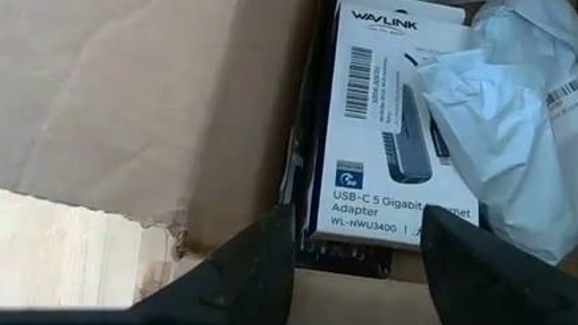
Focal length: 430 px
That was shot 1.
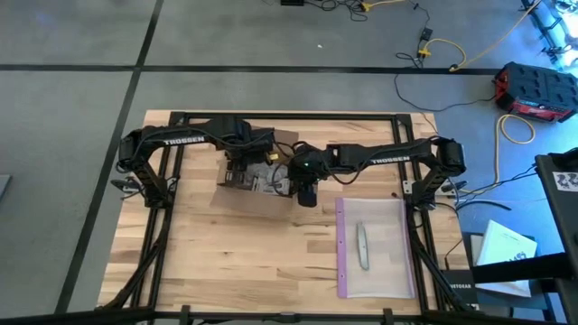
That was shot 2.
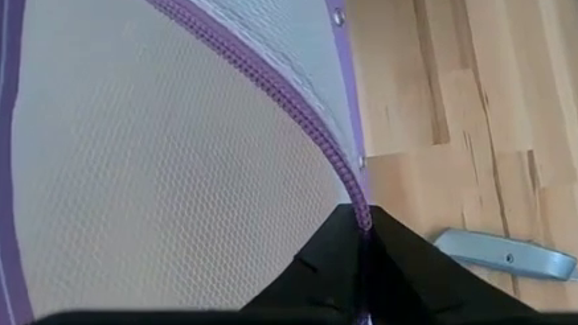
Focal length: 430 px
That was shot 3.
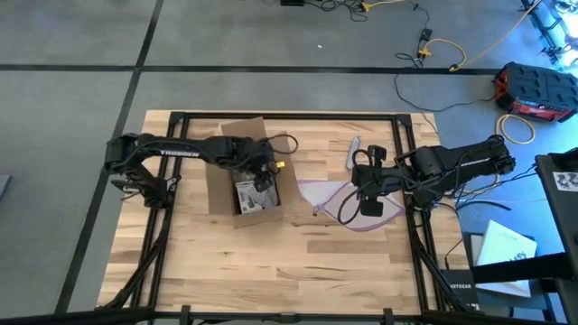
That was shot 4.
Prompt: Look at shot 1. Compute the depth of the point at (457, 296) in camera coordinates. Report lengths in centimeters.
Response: approx. 8.2 cm

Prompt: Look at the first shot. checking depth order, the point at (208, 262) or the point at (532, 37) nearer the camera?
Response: the point at (208, 262)

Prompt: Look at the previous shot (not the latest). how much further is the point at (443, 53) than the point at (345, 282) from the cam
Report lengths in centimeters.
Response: approx. 33.3 cm

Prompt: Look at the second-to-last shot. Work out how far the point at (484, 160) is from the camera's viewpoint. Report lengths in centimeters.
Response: approx. 39.1 cm

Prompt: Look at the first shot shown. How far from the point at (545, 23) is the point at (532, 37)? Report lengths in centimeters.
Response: approx. 1.2 cm

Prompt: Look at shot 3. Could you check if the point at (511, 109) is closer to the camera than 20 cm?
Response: no

